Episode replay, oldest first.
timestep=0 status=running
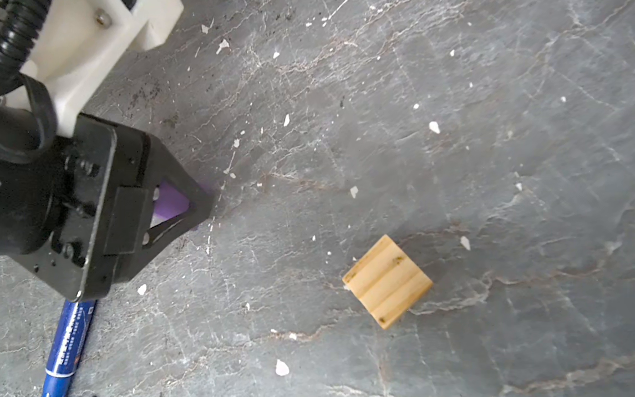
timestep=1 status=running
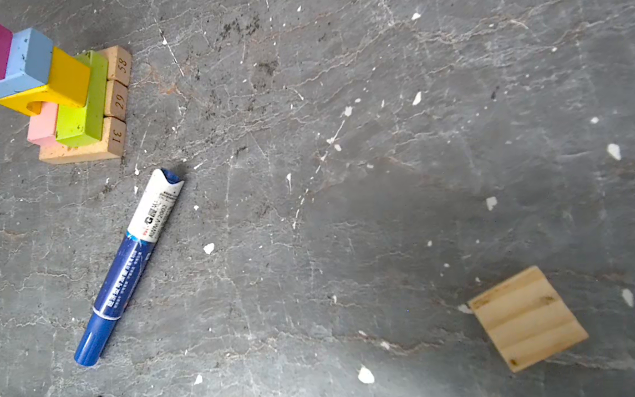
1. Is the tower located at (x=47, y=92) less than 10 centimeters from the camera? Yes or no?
No
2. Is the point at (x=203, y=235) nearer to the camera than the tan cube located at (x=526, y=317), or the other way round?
The tan cube located at (x=526, y=317)
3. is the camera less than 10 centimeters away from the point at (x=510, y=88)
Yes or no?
No
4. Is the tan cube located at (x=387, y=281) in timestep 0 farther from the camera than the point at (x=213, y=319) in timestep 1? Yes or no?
No
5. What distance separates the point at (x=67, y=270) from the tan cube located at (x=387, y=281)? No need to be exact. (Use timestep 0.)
14 centimeters
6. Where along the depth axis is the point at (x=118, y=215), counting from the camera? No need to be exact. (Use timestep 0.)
15 centimeters
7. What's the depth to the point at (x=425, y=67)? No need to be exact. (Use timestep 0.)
21 centimeters
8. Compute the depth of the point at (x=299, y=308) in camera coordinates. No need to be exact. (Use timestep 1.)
20 centimeters
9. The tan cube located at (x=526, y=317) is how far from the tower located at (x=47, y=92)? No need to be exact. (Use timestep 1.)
28 centimeters
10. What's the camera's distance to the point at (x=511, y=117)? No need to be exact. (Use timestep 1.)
19 centimeters
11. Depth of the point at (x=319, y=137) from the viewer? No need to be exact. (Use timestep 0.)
22 centimeters
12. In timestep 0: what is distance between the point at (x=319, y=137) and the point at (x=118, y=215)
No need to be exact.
12 centimeters
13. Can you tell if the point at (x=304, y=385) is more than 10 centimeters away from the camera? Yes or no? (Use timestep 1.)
Yes
